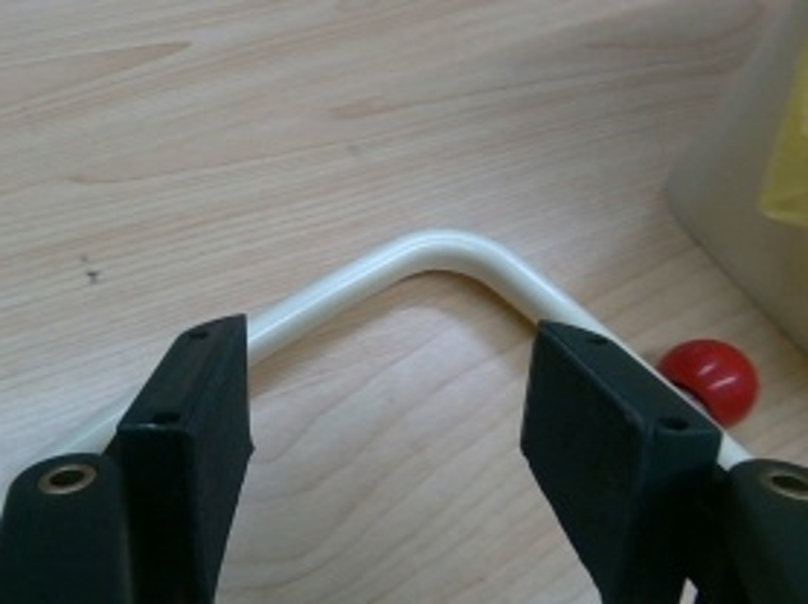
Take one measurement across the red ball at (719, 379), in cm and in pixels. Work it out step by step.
Physical size ≈ 2.3 cm
Endpoints: (679, 345), (750, 405)
Apparent size = sqrt((750 - 679)^2 + (405 - 345)^2) = 93 px
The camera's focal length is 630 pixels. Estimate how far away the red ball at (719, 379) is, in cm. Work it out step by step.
Distance = focal length * physical size / apparent size = 630 * 2.3 / 93 = 15.6 cm
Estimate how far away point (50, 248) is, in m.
0.18
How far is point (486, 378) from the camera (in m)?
0.18
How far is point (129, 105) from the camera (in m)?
0.22
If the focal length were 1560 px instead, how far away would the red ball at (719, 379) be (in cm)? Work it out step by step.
Distance = focal length * physical size / apparent size = 1560 * 2.3 / 93 = 38.6 cm
